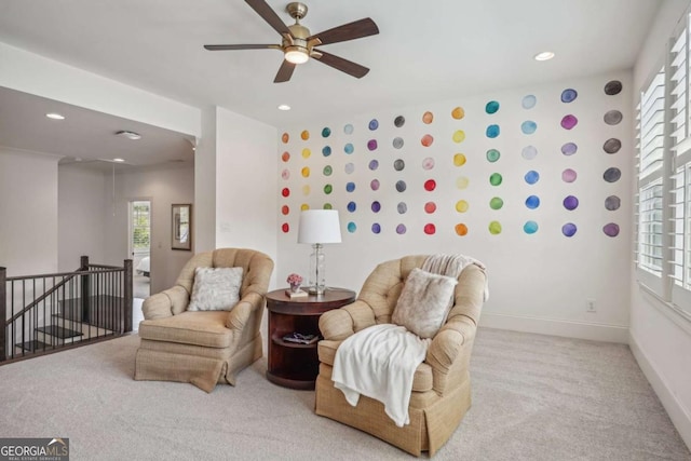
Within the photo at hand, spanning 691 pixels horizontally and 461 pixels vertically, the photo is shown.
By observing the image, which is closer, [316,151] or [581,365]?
[581,365]

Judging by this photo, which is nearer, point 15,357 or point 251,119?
point 15,357

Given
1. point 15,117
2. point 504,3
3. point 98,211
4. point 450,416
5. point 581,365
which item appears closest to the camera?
point 450,416

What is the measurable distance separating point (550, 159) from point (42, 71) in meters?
4.86

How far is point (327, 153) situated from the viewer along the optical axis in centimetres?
529

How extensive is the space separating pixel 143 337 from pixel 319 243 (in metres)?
1.47

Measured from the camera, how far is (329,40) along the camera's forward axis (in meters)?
2.45

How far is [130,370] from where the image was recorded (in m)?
3.00

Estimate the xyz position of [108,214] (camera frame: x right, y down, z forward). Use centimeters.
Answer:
(-523, -36, 841)

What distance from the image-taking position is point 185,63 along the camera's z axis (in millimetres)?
3449

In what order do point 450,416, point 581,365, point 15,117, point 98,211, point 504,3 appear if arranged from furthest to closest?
point 98,211 > point 15,117 > point 581,365 > point 504,3 > point 450,416

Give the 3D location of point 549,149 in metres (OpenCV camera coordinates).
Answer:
(2.10, -0.84, 3.93)

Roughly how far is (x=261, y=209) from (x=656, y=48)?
175 inches

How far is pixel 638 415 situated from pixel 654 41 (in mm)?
2553

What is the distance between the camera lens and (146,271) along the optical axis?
28.7ft

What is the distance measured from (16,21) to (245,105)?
2205 mm

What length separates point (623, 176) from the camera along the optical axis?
363cm

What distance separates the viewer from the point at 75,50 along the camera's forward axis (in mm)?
3199

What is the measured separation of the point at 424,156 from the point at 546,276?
190cm

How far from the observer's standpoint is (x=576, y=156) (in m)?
3.82

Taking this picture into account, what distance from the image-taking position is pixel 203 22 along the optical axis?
9.09 ft

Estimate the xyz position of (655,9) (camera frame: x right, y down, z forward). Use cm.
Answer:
(212, -151, 261)
